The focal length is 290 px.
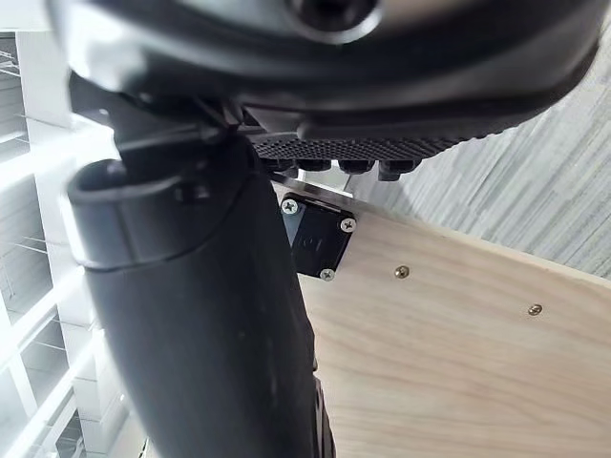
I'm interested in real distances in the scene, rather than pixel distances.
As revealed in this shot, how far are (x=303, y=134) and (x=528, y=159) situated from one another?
1.24m

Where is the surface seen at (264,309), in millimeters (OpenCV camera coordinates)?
(-9, 16, 59)

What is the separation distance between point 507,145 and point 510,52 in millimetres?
1345

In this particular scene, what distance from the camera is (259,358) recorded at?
2.24 inches

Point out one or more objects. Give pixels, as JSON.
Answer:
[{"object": "latch plate", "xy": [319, 244]}]

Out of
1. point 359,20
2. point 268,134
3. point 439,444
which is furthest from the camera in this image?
point 439,444

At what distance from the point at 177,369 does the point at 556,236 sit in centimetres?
109.4

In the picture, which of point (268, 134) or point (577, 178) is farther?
point (577, 178)

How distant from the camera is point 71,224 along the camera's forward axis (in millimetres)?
47

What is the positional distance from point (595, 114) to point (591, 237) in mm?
364

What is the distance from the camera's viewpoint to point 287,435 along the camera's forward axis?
2.48 inches

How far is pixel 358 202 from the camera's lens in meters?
0.13

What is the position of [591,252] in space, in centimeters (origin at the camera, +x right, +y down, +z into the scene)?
(73.6, 5.0, 75.1)

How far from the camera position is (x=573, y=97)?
0.90 m

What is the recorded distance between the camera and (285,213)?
125mm

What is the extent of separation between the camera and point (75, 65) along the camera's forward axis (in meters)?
0.05

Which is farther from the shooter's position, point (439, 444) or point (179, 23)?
point (439, 444)

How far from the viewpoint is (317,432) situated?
81 mm
